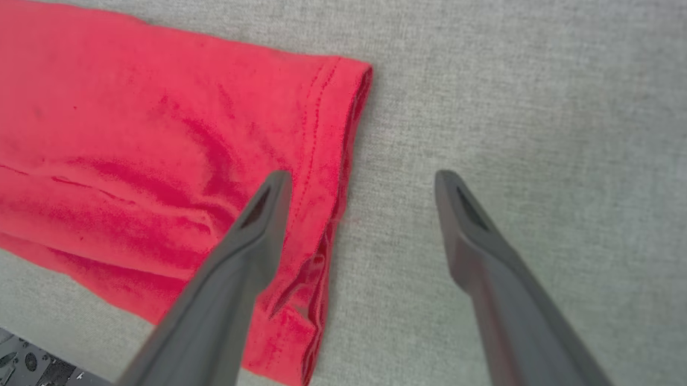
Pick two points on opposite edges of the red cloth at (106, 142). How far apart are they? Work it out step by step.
Actual size ≈ 13.4 cm
Opposite edges: (79, 282), (131, 17)
Apparent size = sqrt((131 - 79)^2 + (282 - 17)^2) = 270 px
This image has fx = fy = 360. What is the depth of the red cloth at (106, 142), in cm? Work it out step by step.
Depth = focal length * actual size / apparent size = 360 * 13.4 / 270 = 17.9 cm
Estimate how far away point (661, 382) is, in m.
0.123
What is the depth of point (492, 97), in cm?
13.6
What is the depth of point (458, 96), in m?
0.139
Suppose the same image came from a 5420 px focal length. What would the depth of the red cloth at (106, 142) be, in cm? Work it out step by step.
Depth = focal length * actual size / apparent size = 5420 * 13.4 / 270 = 269.0 cm
